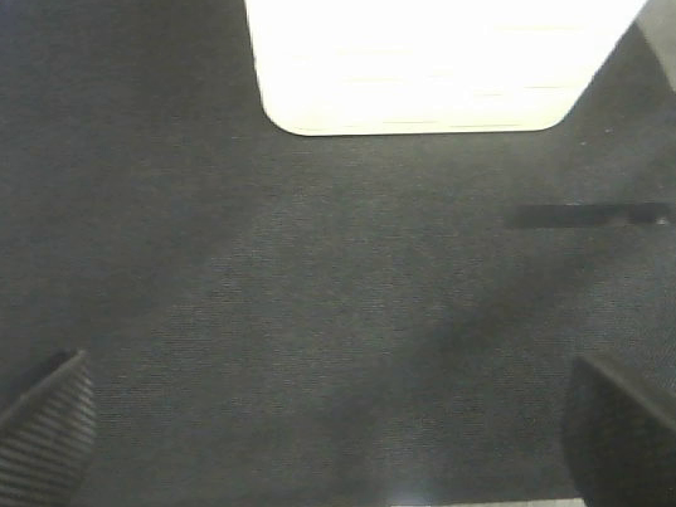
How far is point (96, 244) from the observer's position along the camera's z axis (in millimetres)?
377

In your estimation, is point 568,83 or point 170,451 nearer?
point 170,451

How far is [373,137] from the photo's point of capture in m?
0.424

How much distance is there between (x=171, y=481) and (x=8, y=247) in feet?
0.561

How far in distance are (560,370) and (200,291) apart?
0.208 metres

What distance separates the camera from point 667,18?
1434mm

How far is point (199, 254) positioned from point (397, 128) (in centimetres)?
15.4

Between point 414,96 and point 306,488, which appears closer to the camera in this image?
point 306,488

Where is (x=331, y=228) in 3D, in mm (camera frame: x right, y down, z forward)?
(-4, -16, 390)

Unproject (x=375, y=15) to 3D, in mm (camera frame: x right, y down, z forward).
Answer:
(19, -123, 323)

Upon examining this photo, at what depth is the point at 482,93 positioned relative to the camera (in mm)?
389

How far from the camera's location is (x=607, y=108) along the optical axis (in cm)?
44.6

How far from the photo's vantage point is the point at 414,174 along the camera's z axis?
412 mm

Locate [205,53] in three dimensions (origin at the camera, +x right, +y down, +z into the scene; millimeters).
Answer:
(-96, -146, 455)

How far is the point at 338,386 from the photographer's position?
0.344 meters

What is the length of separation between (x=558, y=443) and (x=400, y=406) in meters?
0.083

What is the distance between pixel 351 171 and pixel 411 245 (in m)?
0.065

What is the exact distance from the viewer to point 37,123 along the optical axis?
1.369 ft

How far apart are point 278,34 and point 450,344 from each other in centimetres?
19.4

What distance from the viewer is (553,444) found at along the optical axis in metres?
0.336

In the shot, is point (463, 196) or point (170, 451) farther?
point (463, 196)
